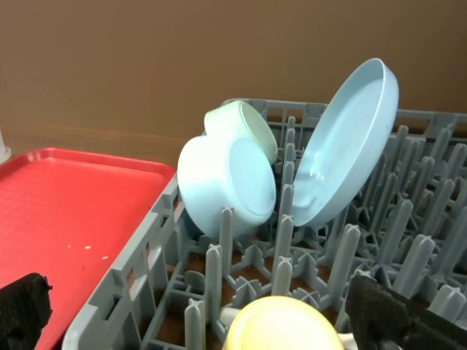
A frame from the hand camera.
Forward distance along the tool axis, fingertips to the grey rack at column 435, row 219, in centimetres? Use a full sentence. Depth-wise, along the approach, the grey rack at column 435, row 219 lies in front of the fingers by 22 cm.
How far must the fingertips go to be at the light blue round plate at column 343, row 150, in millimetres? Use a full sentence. The distance separating the light blue round plate at column 343, row 150 from the fingertips is 328 mm.
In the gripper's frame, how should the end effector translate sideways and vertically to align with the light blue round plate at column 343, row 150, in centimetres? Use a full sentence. In the gripper's own frame, pointing the fingers straight at the light blue round plate at column 343, row 150 calls for a shift of 17 cm right and 6 cm down.
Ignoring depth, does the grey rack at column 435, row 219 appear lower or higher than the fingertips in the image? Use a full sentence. In the image, the grey rack at column 435, row 219 appears higher than the fingertips.
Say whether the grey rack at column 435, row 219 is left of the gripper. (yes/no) no
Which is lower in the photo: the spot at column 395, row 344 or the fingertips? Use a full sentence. In the photo, the spot at column 395, row 344 appears lower than the fingertips.
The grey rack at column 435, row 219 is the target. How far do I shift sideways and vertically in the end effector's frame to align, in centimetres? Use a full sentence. To center the grey rack at column 435, row 219 on the tool axis, the gripper moves 26 cm right and 11 cm down.
